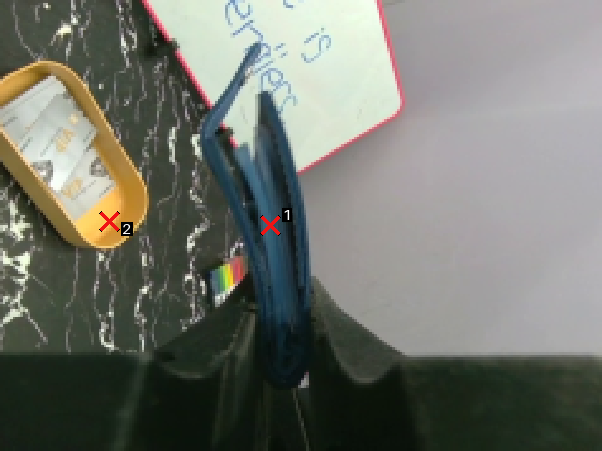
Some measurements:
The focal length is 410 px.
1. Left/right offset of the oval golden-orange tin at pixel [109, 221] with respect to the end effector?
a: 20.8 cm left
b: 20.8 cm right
a
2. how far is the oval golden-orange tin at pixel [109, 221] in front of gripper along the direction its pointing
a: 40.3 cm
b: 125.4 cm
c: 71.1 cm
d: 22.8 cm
d
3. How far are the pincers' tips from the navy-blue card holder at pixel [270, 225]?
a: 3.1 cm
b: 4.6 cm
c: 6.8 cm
b
